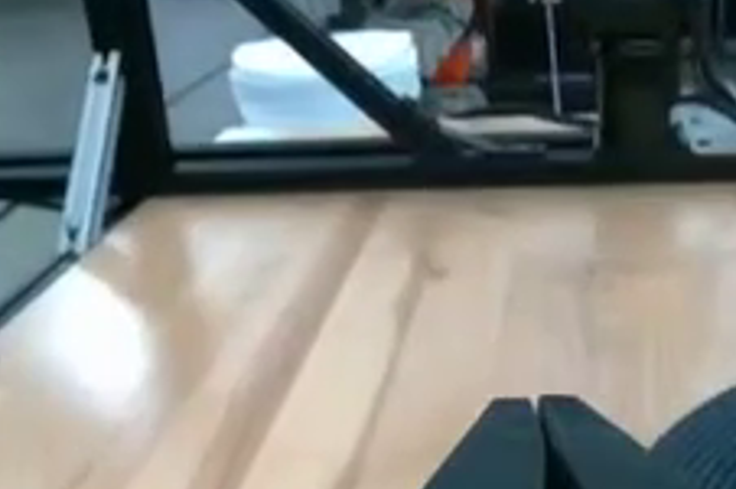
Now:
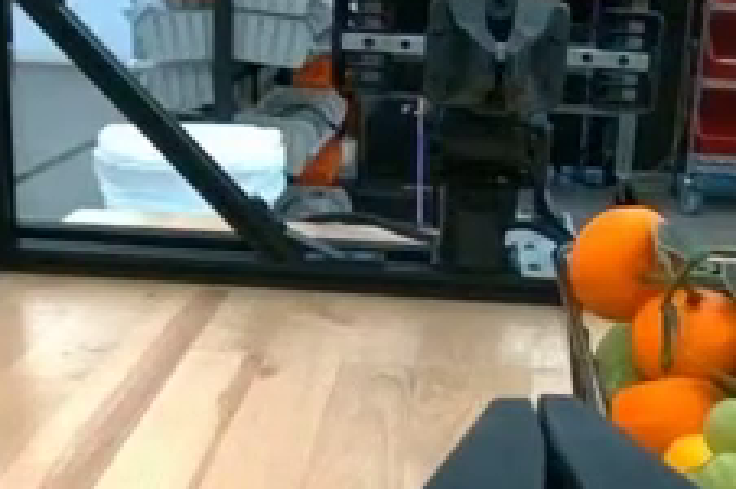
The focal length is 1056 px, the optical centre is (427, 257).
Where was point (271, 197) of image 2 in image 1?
[414, 97]
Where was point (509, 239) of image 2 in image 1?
[675, 116]
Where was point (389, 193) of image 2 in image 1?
[523, 88]
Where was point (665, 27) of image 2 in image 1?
out of view
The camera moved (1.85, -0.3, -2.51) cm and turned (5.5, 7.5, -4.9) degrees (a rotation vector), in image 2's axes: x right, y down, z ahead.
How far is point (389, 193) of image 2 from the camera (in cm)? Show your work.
In image 1: (523, 88)
Lens distortion: small
Without the rotation = (523, 88) rotated by (-5.5, -7.5, 4.9) degrees = (394, 194)
Shift in x = 394 − 389 = 5 px, too small to triangulate
Depth ≈ 381.4 cm
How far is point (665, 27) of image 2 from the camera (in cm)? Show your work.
In image 1: out of view, so can't triangulate
Depth ≈ 454.7 cm
